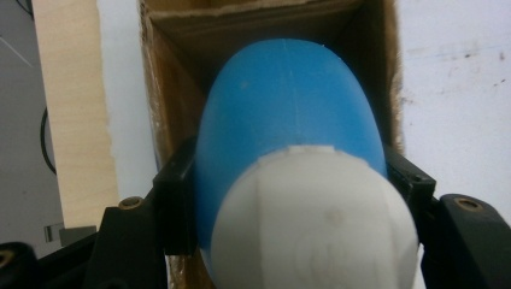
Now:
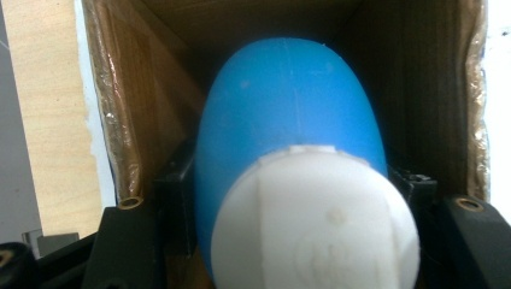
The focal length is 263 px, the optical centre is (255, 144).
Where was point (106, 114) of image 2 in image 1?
[152, 124]
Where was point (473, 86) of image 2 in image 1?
[394, 108]
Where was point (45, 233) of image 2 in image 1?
[66, 225]
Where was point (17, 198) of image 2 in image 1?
[24, 199]
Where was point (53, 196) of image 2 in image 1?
[75, 193]
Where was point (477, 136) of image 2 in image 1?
[397, 140]
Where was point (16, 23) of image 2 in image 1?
[48, 41]
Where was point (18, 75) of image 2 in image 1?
[48, 86]
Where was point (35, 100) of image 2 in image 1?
[62, 108]
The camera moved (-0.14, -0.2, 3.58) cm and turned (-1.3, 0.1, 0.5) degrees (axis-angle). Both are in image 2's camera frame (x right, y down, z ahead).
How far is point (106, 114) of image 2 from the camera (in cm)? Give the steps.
In image 1: (152, 124)
Lens distortion: small
Corrected for the turn = (152, 124) rotated by (1.3, -0.1, -0.5) degrees = (151, 119)
Shift in x = 151 - 106 = 45 px
Pixels from centre = 151 - 255 = -104 px
Depth = (focal length * move right - pixels from centre * move ahead) / shift = (263 * (-0.14) - (-104) * 3.58) / 45 = (-36.82 - (-372.32)) / 45 = 335.5 / 45 = 7.5 cm
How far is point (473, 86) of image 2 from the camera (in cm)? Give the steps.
In image 1: (394, 108)
Lens distortion: small
Corrected for the turn = (394, 108) rotated by (1.3, -0.1, -0.5) degrees = (394, 101)
Shift in x = 394 - 473 = -79 px
Pixels from centre = 394 - 255 = 139 px
Depth = (focal length * move right - pixels from centre * move ahead) / shift = (263 * (-0.14) - 139 * 3.58) / (-79) = (-36.82 - 497.62) / (-79) = -534.44 / (-79) = 6.8 cm
